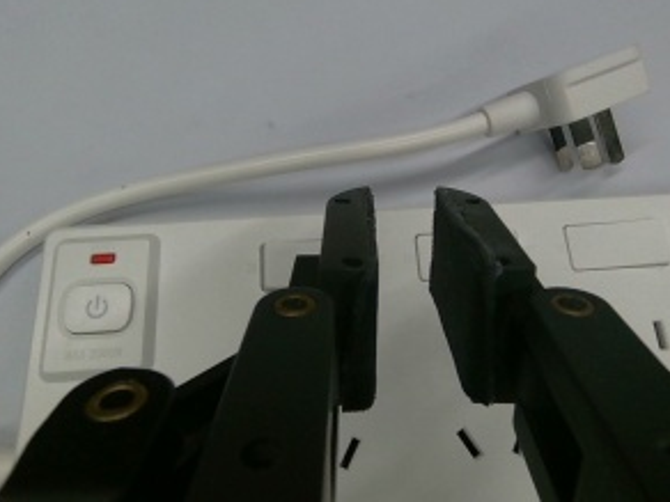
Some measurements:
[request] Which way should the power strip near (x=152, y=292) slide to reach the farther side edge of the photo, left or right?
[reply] Right.
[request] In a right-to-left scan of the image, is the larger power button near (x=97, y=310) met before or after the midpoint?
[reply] After.
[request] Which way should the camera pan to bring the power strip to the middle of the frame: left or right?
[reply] Left.
